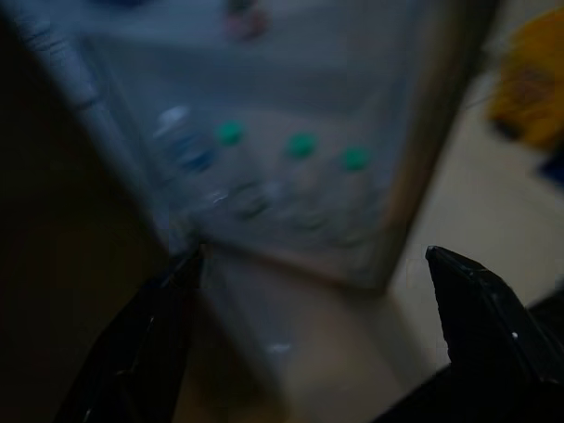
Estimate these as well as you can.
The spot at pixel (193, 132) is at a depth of 466 millimetres.
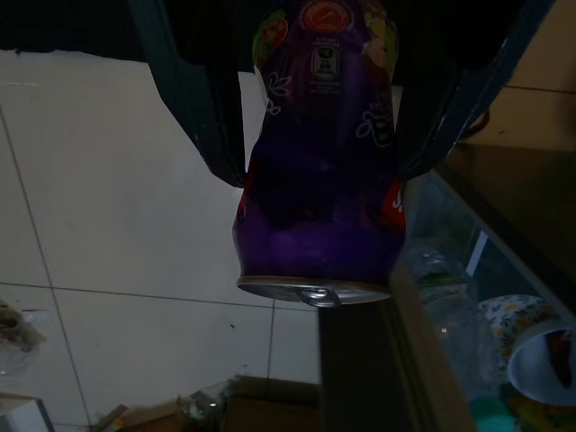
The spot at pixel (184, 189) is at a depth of 656 millimetres.
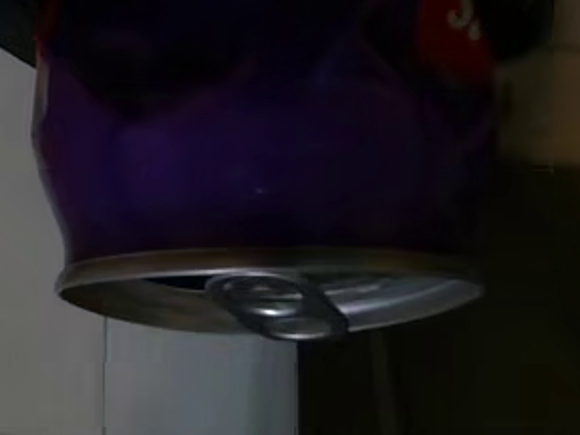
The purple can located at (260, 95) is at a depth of 72 millimetres.
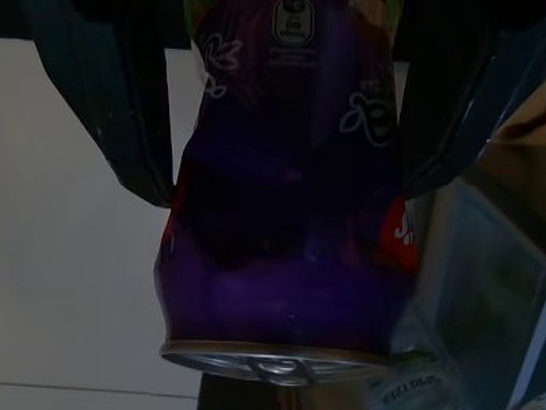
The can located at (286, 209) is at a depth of 86 millimetres.
